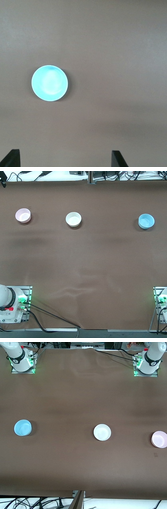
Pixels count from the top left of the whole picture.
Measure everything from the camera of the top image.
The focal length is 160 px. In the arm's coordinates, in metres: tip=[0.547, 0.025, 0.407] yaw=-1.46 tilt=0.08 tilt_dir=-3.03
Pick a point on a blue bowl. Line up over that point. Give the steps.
Blue bowl: at (49, 83)
Where the gripper would land: (73, 92)
Gap right in the image ≈ -0.085 m
Gap up in the image ≈ 0.034 m
Image right, in the arm's axes = (cos(yaw), sin(yaw)) = (cos(-1.46), sin(-1.46)) = (0.111, -0.994)
Image up, in the arm's axes = (-sin(yaw), cos(yaw)) = (0.994, 0.111)
Move = gap right × image right + gap up × image up = -0.085 × (0.111, -0.994) + 0.034 × (0.994, 0.111) = (0.024, 0.088) m
Target = tip + move = (0.547, 0.025) + (0.024, 0.088) = (0.571, 0.113) m
Length of the move = √(0.024² + 0.088²) = 0.091 m
Lined up already (within 0.02 m)? 0.091 ≥ 0.02, so no
